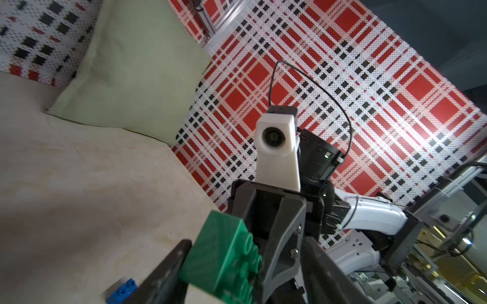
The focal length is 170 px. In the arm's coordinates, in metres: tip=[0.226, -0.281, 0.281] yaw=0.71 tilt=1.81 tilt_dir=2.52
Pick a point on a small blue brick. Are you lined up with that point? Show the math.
Small blue brick: at (124, 291)
Where the gripper would land if lowered vertically: (246, 247)
Error right in the picture ≈ -0.018 m
Error up in the picture ≈ 0.133 m (measured parallel to the ground, though from here the point appears below the landing spot)
Picture right, in the arm's axes = (cos(yaw), sin(yaw)) = (cos(0.71), sin(0.71)) = (0.758, 0.652)
Picture up, in the arm's axes = (-sin(yaw), cos(yaw)) = (-0.652, 0.758)
Move = error right * picture right + error up * picture up = -0.018 * (0.758, 0.652) + 0.133 * (-0.652, 0.758) = (-0.100, 0.089) m
Target = tip + move = (0.226, -0.281) + (-0.100, 0.089) = (0.126, -0.192) m
Distance to move = sqrt((-0.100)^2 + 0.089^2) = 0.134 m
Lined up (within 0.02 m)? 0.134 >= 0.02, so no
